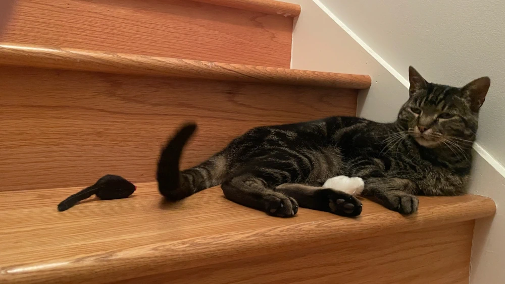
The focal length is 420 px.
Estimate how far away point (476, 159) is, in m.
0.603
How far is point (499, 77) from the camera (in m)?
0.575
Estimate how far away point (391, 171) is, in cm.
62.2
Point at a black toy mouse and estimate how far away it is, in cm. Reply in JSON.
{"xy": [101, 190], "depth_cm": 49.4}
